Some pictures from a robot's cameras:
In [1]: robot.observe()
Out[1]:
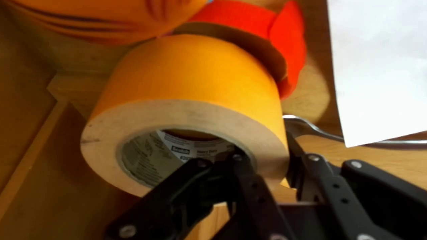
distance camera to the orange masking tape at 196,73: 11.2 centimetres
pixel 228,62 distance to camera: 12.2 centimetres
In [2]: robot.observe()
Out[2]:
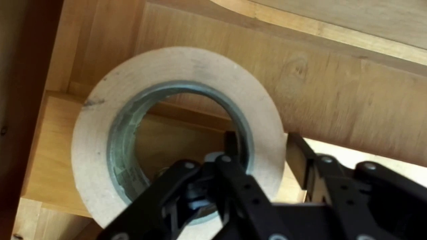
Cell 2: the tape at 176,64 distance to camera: 14.7 centimetres
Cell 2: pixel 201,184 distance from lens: 11.7 centimetres
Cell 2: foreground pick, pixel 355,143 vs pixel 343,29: pixel 343,29
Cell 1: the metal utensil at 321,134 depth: 20.1 centimetres
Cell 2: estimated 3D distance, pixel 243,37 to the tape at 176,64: 21.8 centimetres
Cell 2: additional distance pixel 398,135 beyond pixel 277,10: 5.7 centimetres
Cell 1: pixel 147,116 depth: 11.1 centimetres
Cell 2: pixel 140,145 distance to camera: 18.4 centimetres
